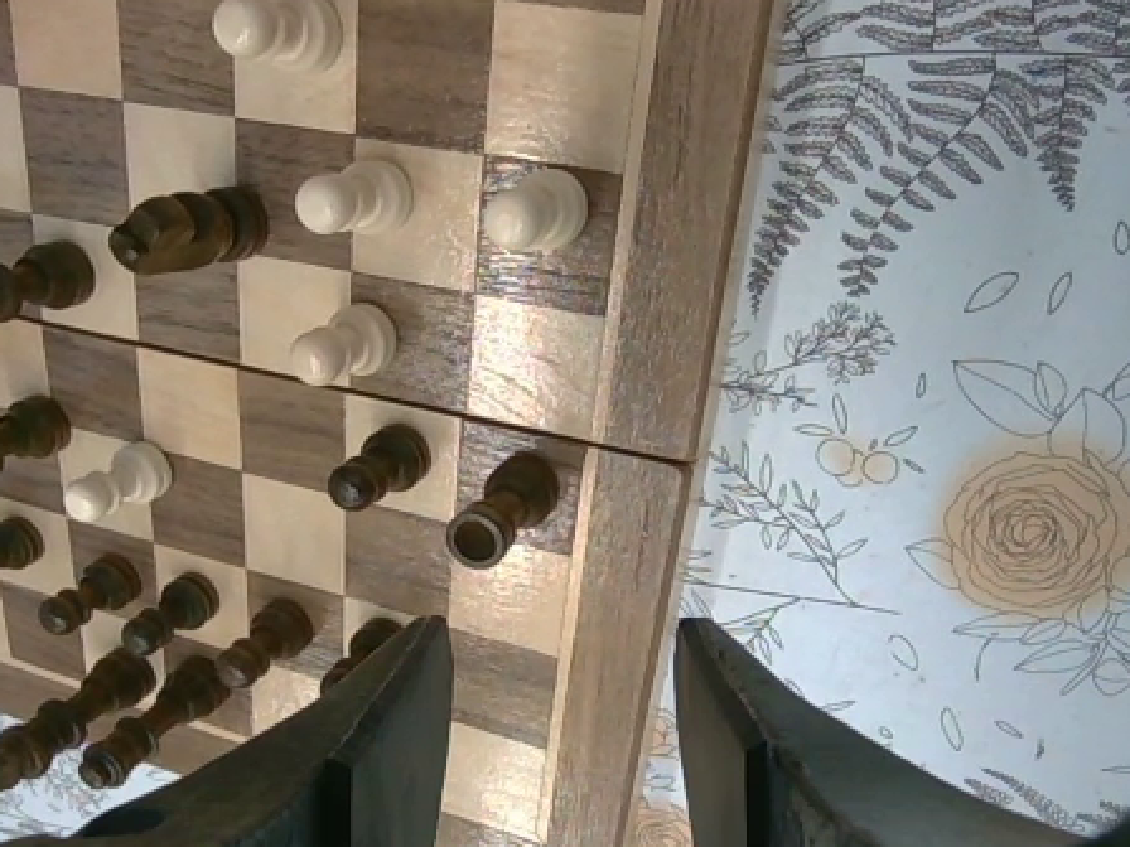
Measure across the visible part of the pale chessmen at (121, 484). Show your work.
Real span: about 2.8 cm
Edge pixels: (70, 518), (163, 457)
Span in pixels = sqrt((163 - 70)^2 + (518 - 457)^2) = 111 px
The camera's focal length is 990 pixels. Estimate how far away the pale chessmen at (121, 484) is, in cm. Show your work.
Distance from the camera = focal length * real span / span in pixels = 990 * 2.8 / 111 = 25.0 cm
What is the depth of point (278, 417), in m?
0.250
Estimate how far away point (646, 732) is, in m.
0.256
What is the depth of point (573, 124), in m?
0.201
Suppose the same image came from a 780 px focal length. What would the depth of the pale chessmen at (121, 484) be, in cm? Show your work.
Distance from the camera = focal length * real span / span in pixels = 780 * 2.8 / 111 = 19.7 cm
